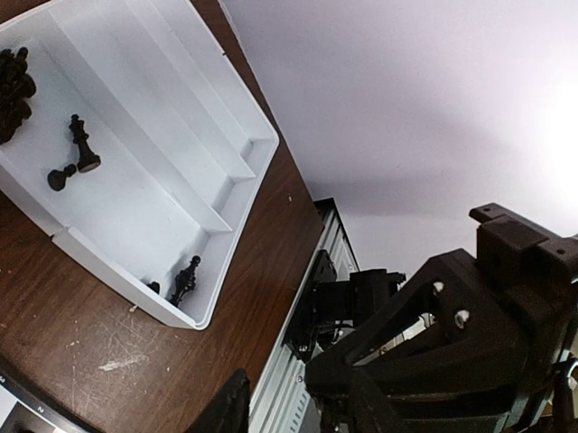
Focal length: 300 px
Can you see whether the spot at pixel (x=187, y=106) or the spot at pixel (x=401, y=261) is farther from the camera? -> The spot at pixel (x=401, y=261).
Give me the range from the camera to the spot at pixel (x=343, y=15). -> 38.8cm.
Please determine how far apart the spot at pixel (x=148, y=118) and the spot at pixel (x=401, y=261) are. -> 59.5cm.
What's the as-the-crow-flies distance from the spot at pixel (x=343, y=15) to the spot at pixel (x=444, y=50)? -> 16.5cm.
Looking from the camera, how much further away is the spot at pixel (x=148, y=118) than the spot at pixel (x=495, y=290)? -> 15.7cm.
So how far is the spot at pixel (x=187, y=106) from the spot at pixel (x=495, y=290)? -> 29.8cm.
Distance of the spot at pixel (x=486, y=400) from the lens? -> 9.0cm.
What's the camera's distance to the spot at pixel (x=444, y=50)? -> 37.7cm.
